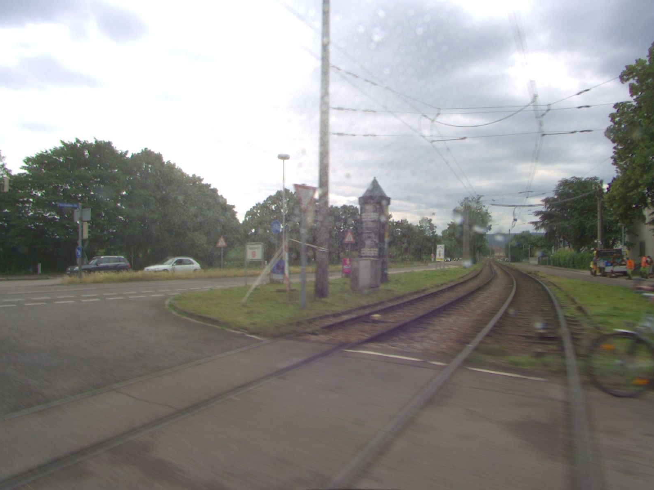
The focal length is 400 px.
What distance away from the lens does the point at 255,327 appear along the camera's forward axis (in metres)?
8.39

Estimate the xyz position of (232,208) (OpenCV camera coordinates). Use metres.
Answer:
(-12.77, -4.85, 55.88)

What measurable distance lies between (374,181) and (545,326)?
1286 centimetres

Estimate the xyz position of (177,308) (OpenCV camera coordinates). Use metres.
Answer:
(-3.91, 1.61, 10.77)

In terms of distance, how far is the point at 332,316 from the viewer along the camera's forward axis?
10780 mm

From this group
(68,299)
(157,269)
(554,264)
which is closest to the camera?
(68,299)

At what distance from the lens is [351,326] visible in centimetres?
985

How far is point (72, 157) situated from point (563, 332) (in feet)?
157

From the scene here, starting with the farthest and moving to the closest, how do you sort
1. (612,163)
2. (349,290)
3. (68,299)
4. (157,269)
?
(612,163) → (157,269) → (349,290) → (68,299)

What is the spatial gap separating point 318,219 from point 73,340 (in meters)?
8.04

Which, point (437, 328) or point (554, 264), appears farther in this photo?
point (554, 264)

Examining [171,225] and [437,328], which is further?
[171,225]

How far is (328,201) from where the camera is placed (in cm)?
1361

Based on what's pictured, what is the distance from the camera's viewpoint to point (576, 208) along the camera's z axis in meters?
53.7

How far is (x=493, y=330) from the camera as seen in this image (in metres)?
8.80

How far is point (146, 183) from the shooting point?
156ft

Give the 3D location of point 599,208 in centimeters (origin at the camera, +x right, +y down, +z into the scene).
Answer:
(3120, -400, 4413)

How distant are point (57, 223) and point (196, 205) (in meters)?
20.8

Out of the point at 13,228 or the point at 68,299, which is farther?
the point at 13,228

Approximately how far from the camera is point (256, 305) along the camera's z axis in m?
11.1

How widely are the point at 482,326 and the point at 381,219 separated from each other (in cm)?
1143

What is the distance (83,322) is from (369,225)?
14.1 m

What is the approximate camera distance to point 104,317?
31.0ft
